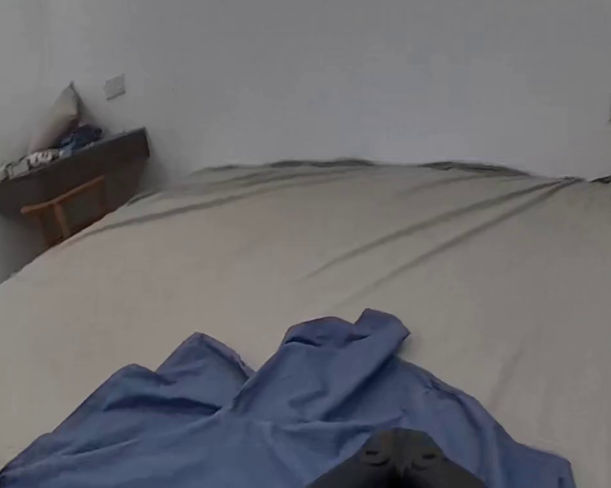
Operator: What's the depth of the spot at pixel column 130, row 131 in this frame, in centimetres? No need to be exact. Digits only.
Robot: 173
Operator: Find the distance between the spot at pixel column 290, row 177 and the camera. Report lengths in centimetres. No need to be exact. Digits only.
Robot: 123
Operator: Estimate the distance from the camera to the spot at pixel column 329, row 156. Report lengths in centimetres. No need to be exact. Digits only.
Robot: 135
